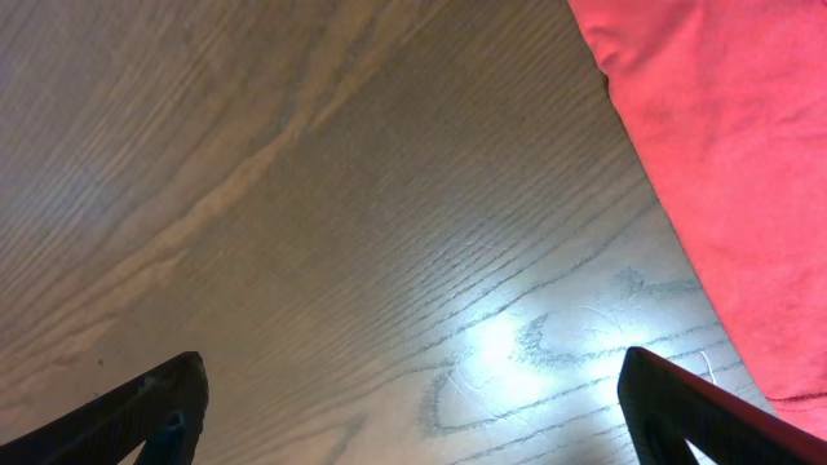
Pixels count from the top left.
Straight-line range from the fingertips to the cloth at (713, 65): 0.21 m.
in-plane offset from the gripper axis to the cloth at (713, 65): 0.15 m right / 0.06 m up.
